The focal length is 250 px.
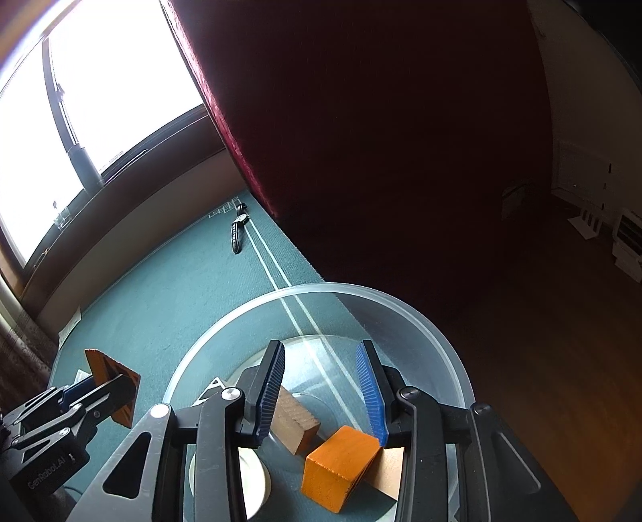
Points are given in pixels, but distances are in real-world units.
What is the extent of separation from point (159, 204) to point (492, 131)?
1.011 metres

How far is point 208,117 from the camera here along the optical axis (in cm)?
47.5

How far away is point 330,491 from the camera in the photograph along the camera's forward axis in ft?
0.332

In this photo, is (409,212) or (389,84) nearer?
(389,84)

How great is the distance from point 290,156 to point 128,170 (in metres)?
0.464

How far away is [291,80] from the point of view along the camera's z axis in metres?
0.306

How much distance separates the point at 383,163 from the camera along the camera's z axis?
449mm

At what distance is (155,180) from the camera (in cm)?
49.5

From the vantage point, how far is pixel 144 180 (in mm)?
479

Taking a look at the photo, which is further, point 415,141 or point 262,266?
point 415,141

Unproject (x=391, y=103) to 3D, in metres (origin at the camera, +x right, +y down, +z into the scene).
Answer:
(0.136, -0.359, 0.387)

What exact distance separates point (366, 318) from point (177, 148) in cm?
62.1

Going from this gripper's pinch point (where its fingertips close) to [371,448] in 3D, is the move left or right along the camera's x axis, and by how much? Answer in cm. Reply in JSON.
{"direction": "right", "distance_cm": 2.7}

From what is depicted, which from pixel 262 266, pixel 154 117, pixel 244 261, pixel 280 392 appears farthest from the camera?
pixel 154 117

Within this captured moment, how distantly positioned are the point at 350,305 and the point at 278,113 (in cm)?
34.1

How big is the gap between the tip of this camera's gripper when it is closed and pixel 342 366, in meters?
0.057

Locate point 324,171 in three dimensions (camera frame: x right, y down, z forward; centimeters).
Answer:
(0.2, -20.0, 41.4)

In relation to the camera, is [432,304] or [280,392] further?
[432,304]

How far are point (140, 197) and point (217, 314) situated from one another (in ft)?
1.642

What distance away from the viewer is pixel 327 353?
0.623 ft

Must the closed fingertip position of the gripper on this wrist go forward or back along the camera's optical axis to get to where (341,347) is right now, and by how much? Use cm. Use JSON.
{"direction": "forward", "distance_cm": 6.1}

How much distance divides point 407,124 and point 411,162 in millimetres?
87

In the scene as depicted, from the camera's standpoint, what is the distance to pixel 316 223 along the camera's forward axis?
459 mm

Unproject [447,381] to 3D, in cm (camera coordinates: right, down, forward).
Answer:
(6.9, 5.5, 11.7)

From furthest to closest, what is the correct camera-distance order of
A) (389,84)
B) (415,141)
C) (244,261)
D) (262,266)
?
(415,141), (389,84), (244,261), (262,266)

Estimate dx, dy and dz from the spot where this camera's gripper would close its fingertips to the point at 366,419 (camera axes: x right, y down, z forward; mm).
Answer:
(28, 54, 14)

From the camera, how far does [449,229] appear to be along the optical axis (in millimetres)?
627
